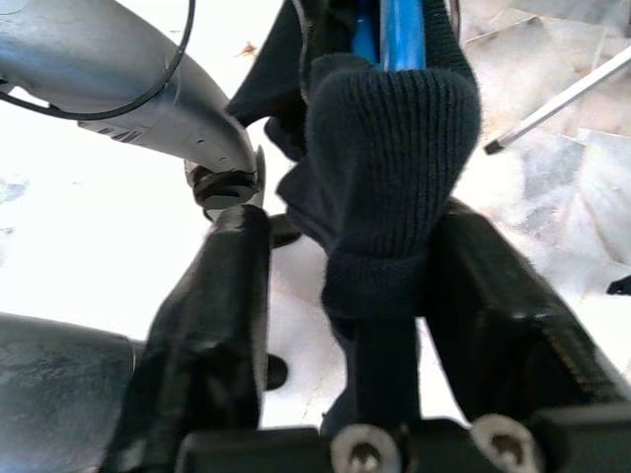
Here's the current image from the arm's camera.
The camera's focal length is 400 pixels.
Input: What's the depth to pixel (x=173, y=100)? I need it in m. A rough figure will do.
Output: 0.32 meters
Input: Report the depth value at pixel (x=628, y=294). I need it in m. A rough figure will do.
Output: 0.72 meters
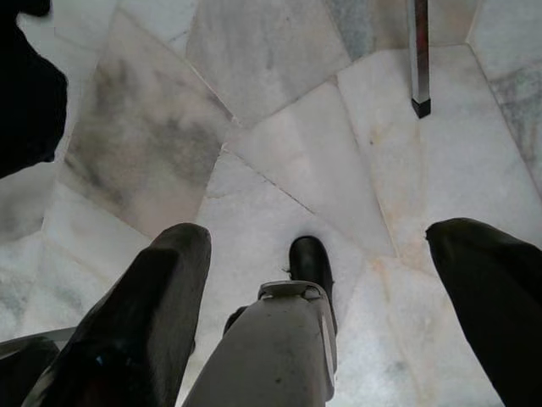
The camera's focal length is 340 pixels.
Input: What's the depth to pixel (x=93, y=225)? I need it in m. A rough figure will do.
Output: 0.70 meters
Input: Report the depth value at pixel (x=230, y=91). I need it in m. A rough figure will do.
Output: 0.65 meters
